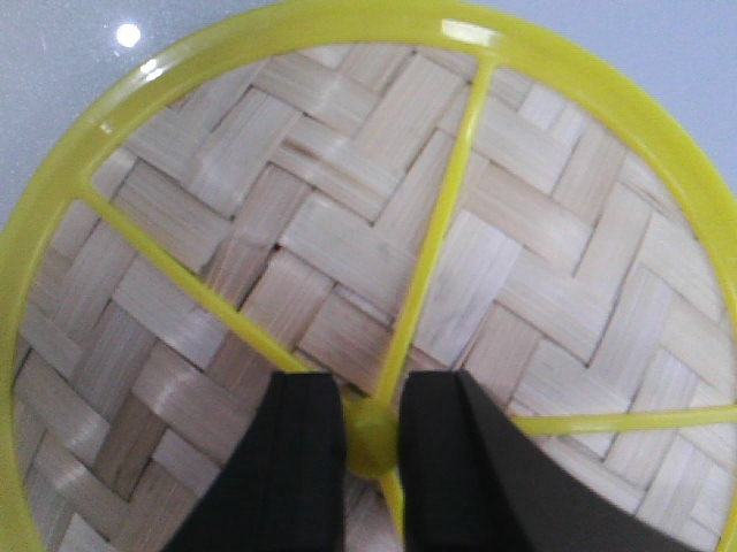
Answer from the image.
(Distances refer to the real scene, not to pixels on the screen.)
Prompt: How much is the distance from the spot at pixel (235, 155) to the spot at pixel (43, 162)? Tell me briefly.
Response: Roughly 5 centimeters in a straight line.

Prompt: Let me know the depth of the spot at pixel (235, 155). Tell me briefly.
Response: 14 centimeters.

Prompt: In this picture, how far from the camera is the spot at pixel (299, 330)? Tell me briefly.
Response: Roughly 13 centimeters from the viewpoint.

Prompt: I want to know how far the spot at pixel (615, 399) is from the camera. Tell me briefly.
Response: That's 14 centimeters.

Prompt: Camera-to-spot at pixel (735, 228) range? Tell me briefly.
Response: Maybe 15 centimeters.

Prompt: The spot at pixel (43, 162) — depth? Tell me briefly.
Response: It's roughly 15 centimeters from the lens.

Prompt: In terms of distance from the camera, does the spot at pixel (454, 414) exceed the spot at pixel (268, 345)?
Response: Nope

